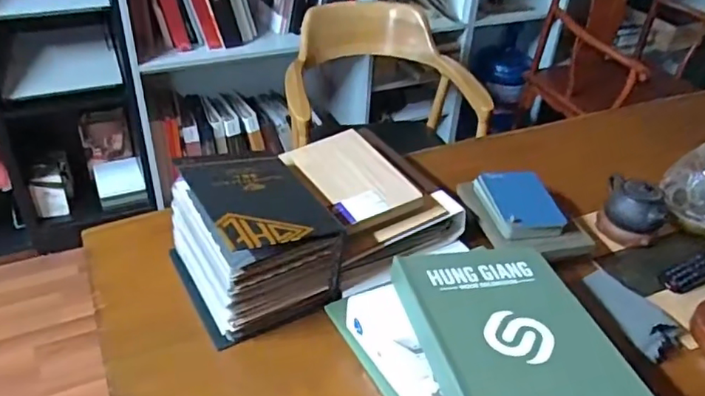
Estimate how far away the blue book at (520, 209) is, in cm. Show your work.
Opposite edges: (472, 182), (567, 223)
Real span ≈ 17.1 cm
Span in pixels = sqrt((567 - 472)^2 + (223 - 182)^2) = 103 px
Focal length ≈ 580 px
Depth = focal length * real span / span in pixels = 580 * 17.1 / 103 = 96.3 cm
